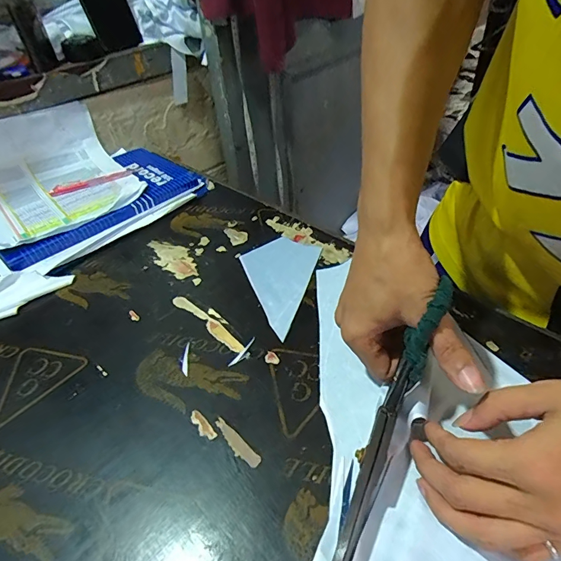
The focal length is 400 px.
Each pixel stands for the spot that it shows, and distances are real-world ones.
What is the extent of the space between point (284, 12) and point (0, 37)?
17.54 inches

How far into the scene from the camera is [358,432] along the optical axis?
0.316 m

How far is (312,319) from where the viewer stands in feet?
1.360

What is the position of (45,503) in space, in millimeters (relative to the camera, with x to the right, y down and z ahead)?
(-177, 168, 298)

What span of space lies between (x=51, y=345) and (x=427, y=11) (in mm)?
447

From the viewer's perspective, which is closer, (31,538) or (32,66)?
(31,538)

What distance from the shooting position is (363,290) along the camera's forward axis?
1.014 feet

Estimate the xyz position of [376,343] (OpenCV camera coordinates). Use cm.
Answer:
(7.7, 5.0, 31.8)

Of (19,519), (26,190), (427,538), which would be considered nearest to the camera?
(427,538)

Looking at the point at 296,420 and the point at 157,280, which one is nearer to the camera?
the point at 296,420

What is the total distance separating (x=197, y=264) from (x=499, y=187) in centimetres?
33.9

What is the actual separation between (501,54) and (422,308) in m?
0.256

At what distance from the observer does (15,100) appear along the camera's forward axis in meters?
0.585

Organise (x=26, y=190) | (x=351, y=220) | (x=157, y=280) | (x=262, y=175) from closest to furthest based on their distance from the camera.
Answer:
1. (x=157, y=280)
2. (x=26, y=190)
3. (x=262, y=175)
4. (x=351, y=220)

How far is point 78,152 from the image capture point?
68.1cm

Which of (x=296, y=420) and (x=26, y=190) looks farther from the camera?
(x=26, y=190)

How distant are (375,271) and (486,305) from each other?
0.223 metres

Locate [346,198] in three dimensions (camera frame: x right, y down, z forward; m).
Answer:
(0.204, -0.254, 1.235)

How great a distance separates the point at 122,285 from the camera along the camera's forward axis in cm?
48.5

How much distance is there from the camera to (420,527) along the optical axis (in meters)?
0.264

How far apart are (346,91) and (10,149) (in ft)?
2.590

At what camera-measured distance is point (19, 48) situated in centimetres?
62.7

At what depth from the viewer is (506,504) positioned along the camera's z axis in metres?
0.228
